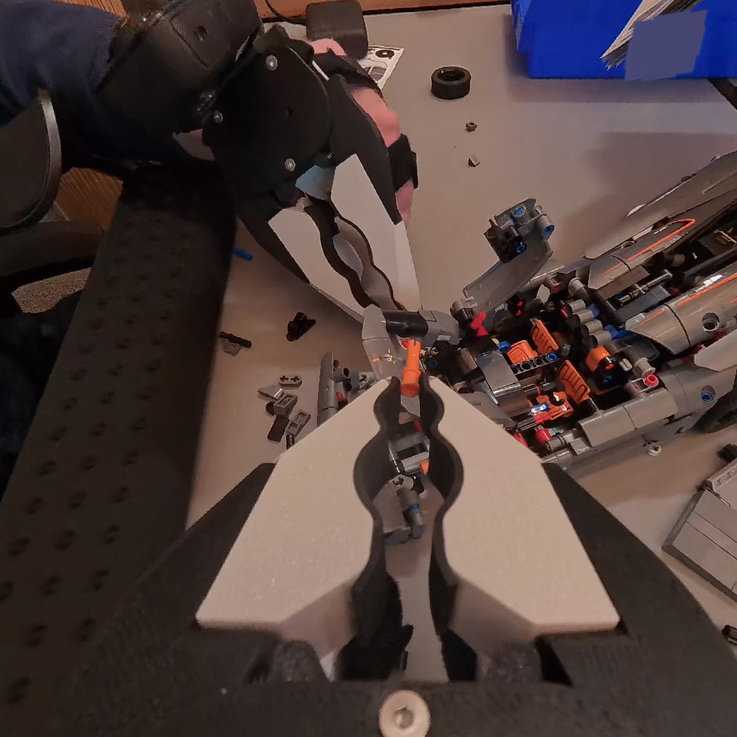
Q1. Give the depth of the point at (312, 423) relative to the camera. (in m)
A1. Approximately 0.274 metres

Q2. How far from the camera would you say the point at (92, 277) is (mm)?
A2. Approximately 346 millimetres

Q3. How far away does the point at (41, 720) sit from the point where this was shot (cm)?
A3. Approximately 17.6 centimetres

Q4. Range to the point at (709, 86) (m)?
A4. Approximately 0.474 metres

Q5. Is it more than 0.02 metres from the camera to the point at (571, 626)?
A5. Yes

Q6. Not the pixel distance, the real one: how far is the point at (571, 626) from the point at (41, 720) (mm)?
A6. Approximately 232 millimetres

